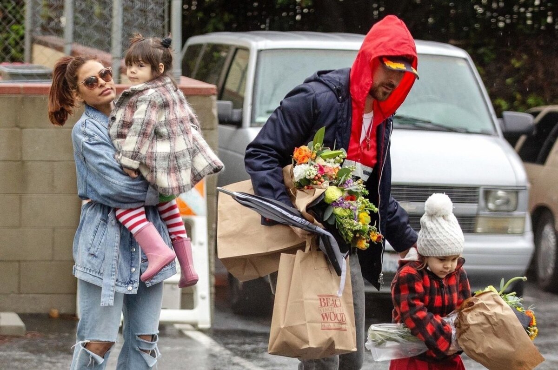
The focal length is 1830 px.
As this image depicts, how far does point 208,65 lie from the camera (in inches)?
707

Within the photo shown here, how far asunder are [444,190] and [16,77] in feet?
11.0

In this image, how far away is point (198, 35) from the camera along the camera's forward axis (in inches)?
1122

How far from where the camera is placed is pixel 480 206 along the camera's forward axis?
13.7 metres

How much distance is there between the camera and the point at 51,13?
20.0 meters

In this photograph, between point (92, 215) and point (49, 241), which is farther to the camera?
point (49, 241)

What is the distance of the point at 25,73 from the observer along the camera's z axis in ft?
45.9

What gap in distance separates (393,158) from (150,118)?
6344mm

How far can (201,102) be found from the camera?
13039mm

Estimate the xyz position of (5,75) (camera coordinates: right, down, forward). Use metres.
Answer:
(-2.10, -0.84, 14.05)

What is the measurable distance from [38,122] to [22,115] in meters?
0.12

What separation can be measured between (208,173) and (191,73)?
11329mm

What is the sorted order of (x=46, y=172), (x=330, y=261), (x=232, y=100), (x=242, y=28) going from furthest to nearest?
(x=242, y=28) > (x=232, y=100) > (x=46, y=172) > (x=330, y=261)

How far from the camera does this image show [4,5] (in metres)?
21.3

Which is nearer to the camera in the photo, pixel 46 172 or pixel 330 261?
pixel 330 261

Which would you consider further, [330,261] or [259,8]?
[259,8]

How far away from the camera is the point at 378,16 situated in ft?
93.9

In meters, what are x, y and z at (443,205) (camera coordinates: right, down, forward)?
(0.72, 0.09, 8.03)

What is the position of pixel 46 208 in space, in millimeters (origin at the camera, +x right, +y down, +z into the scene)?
(-1661, 164, 13062)

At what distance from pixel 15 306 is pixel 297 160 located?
634 centimetres

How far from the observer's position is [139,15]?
15.1m

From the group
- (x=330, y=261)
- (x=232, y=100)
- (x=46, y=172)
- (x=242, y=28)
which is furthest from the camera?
(x=242, y=28)

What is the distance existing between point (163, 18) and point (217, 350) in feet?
12.8
